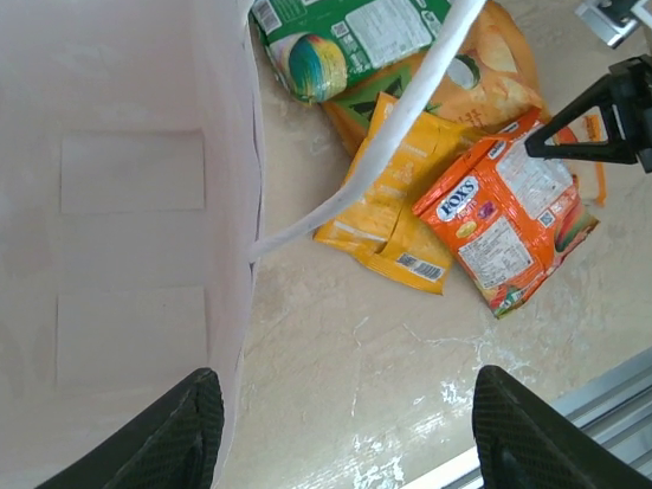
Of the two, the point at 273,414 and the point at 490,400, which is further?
the point at 273,414

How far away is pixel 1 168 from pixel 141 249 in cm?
12.2

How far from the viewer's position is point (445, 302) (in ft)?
1.396

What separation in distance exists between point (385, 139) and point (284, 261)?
0.331 metres

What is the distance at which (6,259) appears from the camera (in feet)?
1.165

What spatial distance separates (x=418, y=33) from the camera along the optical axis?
0.396m

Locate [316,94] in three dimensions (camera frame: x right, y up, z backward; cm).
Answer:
(-0.8, 13.1, -39.8)

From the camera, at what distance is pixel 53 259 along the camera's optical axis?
362 millimetres

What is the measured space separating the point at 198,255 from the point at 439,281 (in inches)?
8.33

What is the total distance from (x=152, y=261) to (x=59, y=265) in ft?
0.222

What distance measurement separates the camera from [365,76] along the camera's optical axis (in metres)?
0.400

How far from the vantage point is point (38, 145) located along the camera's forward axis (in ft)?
1.216

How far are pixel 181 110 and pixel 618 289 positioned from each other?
0.464 metres

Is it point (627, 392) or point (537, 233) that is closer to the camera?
point (537, 233)

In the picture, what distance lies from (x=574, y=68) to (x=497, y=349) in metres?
0.323

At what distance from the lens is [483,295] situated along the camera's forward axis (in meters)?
0.430

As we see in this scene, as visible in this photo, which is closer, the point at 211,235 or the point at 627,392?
the point at 211,235

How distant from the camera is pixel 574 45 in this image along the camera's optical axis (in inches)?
19.64

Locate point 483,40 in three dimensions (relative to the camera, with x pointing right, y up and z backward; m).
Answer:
(0.135, 0.174, -0.383)

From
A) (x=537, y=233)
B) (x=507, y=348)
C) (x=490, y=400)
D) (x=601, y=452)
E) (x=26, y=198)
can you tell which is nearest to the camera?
(x=601, y=452)

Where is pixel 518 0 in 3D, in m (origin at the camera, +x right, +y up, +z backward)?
(0.213, 0.269, -0.491)

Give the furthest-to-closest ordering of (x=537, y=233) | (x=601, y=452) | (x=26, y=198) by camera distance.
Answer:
1. (x=537, y=233)
2. (x=26, y=198)
3. (x=601, y=452)

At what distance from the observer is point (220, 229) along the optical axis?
39.2cm
